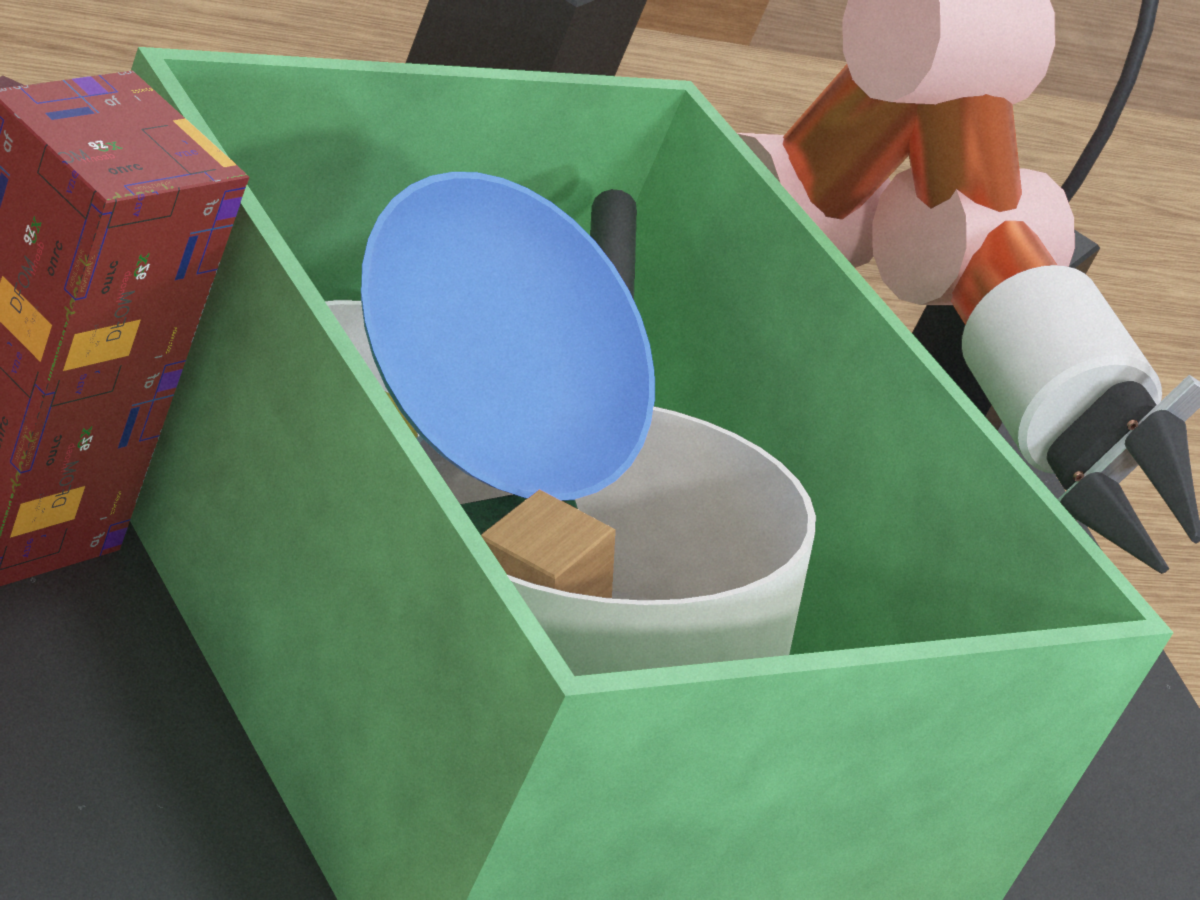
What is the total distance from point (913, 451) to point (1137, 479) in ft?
1.261

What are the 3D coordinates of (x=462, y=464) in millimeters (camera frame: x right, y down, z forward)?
(-55, 6, 1068)

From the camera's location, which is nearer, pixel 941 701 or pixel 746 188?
pixel 941 701

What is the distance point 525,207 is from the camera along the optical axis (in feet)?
3.780

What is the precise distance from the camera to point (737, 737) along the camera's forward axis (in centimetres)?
97.9

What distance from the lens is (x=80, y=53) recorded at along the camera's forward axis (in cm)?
148.2

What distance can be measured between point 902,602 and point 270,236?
334 millimetres

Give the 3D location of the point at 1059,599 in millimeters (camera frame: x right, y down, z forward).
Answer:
(192, 62, 1124)

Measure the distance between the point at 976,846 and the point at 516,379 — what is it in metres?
0.275

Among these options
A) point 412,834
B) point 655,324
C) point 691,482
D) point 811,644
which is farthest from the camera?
point 655,324

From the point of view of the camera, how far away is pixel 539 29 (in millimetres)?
1468

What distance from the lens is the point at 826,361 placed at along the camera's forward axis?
1240mm

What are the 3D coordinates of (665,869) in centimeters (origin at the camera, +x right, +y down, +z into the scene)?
(2.5, 15.8, 101.6)

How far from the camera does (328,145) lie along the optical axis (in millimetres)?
1231

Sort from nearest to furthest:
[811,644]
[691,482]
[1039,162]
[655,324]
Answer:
[691,482] < [811,644] < [655,324] < [1039,162]

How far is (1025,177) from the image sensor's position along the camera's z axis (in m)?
1.328

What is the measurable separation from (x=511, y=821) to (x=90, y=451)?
26.4 cm

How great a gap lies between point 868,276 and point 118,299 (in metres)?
0.673

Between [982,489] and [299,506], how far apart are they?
11.89 inches

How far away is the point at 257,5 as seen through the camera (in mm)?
1604

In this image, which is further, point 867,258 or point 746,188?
point 867,258

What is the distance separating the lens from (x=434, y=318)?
3.692ft

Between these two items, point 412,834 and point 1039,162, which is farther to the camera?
point 1039,162
